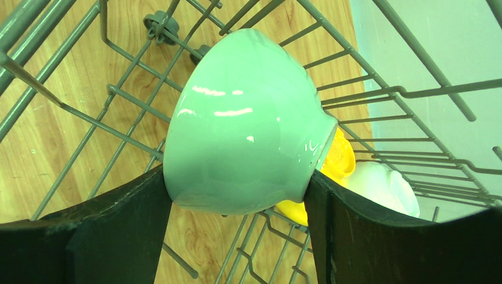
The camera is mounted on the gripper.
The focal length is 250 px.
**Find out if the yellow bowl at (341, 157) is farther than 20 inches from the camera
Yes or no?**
no

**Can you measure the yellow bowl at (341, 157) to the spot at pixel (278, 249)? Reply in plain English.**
In the real scene, the yellow bowl at (341, 157) and the spot at pixel (278, 249) are separated by 6.7 inches, point to point.

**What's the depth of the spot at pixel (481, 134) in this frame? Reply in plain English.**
Measured from the camera, the spot at pixel (481, 134) is 12.9 inches away.

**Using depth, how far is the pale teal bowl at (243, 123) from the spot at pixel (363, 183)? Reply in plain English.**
The segment joining the pale teal bowl at (243, 123) and the spot at pixel (363, 183) has a length of 8.9 inches.

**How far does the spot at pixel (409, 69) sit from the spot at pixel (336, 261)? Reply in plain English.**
From the spot at pixel (336, 261) to the spot at pixel (409, 69) it is 15.2 inches.

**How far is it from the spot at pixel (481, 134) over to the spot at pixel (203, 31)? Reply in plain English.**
The direct distance between the spot at pixel (481, 134) and the spot at pixel (203, 31) works out to 14.8 inches.

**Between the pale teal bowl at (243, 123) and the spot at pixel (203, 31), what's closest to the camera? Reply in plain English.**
Comparing the pale teal bowl at (243, 123) and the spot at pixel (203, 31), the smaller distance from the camera belongs to the pale teal bowl at (243, 123).

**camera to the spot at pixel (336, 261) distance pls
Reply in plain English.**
The depth at the spot at pixel (336, 261) is 3.7 inches.

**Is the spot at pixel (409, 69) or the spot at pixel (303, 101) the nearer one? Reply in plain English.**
Of the spot at pixel (409, 69) and the spot at pixel (303, 101), nearest the camera position is the spot at pixel (303, 101).

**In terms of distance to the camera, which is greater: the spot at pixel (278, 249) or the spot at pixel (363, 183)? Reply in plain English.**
Of the pair the spot at pixel (278, 249) and the spot at pixel (363, 183), the one farther out is the spot at pixel (278, 249).

